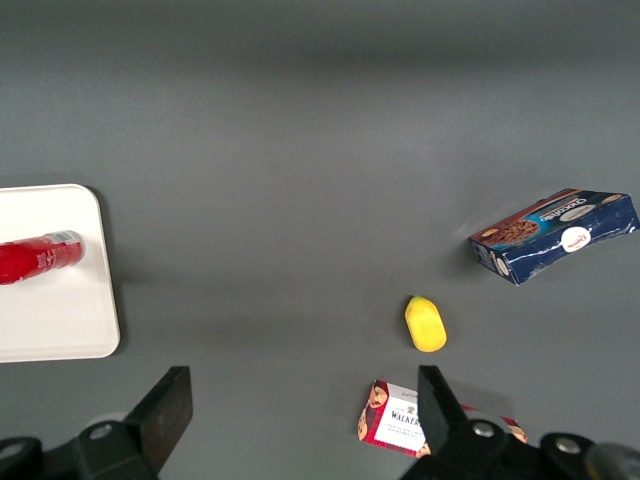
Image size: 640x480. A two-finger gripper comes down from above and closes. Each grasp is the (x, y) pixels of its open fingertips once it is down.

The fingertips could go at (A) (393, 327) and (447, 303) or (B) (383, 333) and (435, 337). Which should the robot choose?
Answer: A

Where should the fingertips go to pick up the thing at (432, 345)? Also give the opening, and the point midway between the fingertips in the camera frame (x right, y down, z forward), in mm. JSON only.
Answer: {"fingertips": [[400, 328], [444, 313]], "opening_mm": 67, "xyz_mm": [143, 118, 563]}

